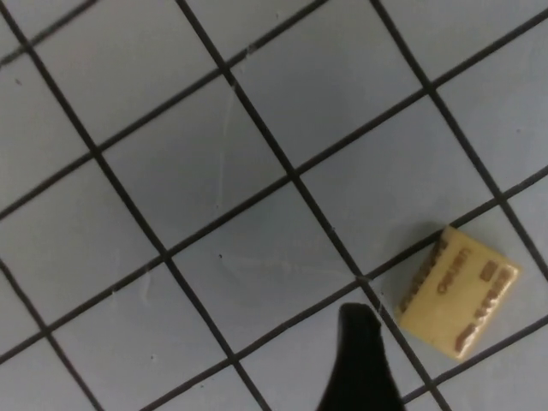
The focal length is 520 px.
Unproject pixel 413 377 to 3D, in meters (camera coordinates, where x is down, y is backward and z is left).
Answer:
(0.058, -0.183, -0.050)

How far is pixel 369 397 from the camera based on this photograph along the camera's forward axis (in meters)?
0.076

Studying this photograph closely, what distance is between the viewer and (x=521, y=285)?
6.95 inches

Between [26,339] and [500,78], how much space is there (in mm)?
193

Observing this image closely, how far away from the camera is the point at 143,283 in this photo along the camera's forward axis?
190 millimetres

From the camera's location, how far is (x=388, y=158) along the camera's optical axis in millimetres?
178

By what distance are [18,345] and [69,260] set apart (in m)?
0.039

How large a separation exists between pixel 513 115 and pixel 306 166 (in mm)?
70

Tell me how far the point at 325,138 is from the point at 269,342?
0.076 meters

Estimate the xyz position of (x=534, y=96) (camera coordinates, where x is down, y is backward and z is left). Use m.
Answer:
(-0.038, -0.172, -0.087)

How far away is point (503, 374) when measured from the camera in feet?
0.590

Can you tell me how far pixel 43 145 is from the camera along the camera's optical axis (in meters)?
0.189

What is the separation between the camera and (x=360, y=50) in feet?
0.578

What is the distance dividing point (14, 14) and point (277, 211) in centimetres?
11.8

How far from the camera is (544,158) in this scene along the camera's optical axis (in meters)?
0.173

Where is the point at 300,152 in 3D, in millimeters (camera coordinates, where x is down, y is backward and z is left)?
(-21, -181, -10)

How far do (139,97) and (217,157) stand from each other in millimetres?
35

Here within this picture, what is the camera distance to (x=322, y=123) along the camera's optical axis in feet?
0.588
